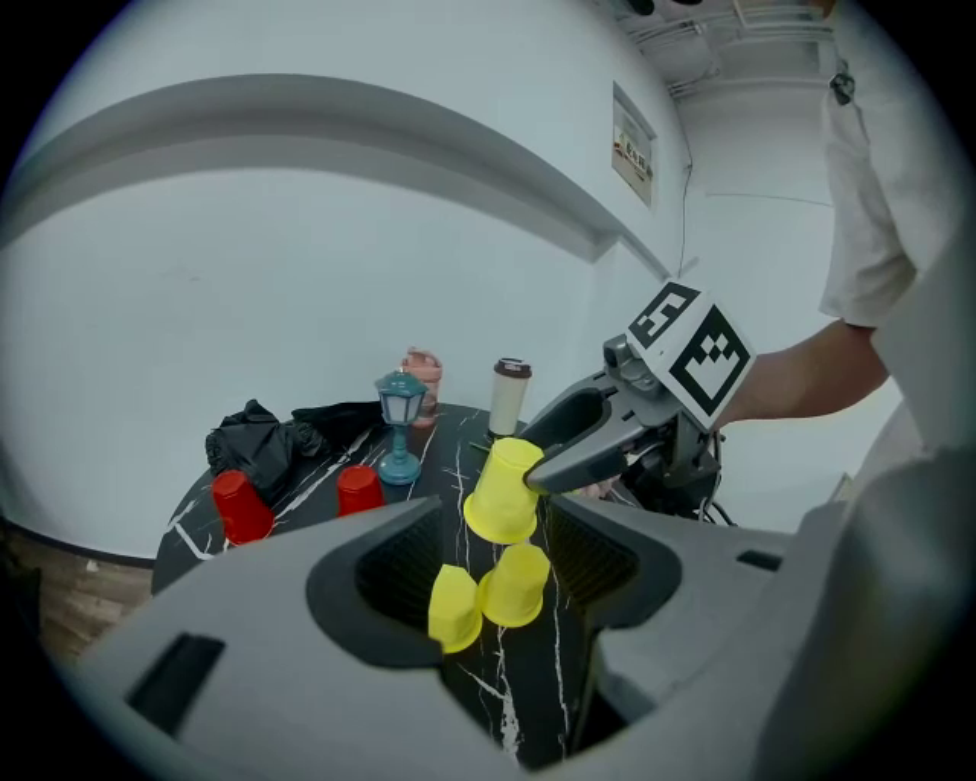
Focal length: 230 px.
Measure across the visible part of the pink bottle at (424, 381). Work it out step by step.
Actual span ≈ 18.3 cm
Edge pixels: (418, 350), (433, 422)
Apparent span = √((433 - 418)² + (422 - 350)²) = 74 px
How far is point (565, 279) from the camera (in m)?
0.884
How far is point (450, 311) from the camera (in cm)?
67.4
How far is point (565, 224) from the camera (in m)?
0.791
